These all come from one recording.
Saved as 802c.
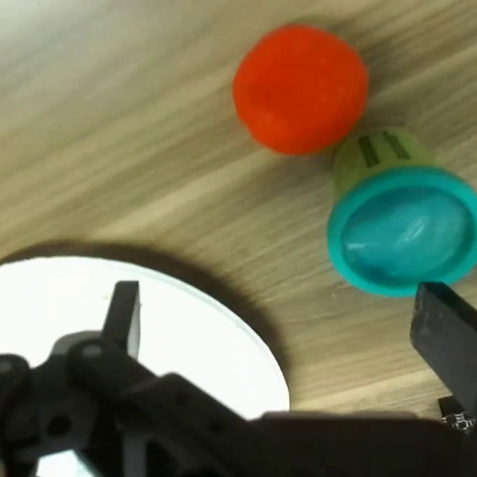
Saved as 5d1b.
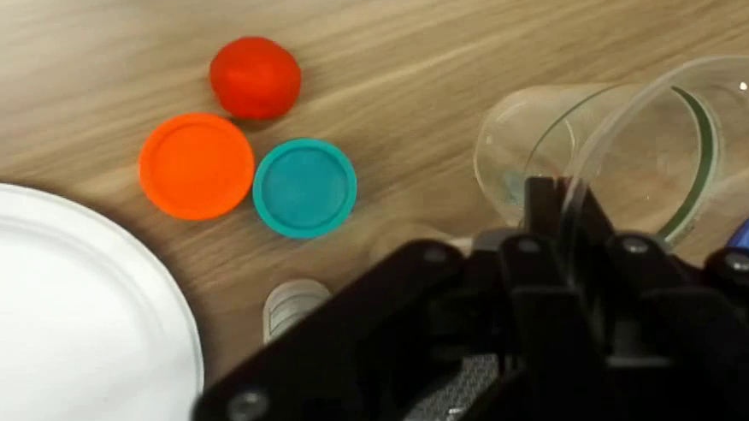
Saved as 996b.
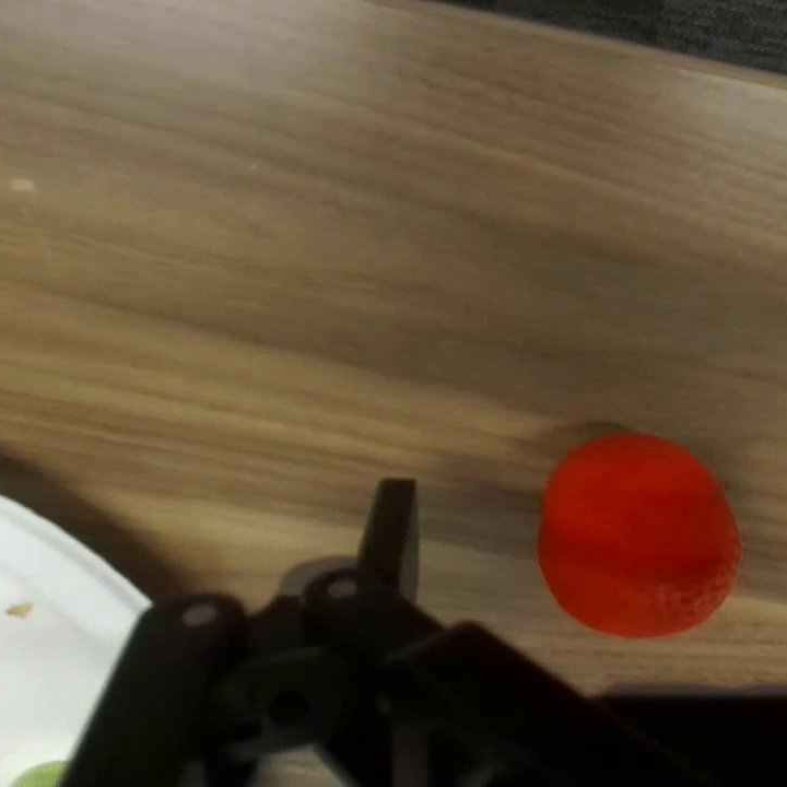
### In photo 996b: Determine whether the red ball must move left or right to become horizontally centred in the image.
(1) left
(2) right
1

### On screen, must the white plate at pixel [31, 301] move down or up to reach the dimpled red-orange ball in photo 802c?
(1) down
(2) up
2

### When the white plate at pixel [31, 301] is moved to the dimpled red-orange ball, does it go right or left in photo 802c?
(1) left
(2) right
2

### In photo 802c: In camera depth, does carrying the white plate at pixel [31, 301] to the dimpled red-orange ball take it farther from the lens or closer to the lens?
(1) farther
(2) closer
2

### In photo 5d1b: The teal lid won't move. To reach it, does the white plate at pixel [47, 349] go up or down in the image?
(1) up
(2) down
1

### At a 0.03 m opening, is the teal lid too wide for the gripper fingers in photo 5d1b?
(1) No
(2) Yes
2

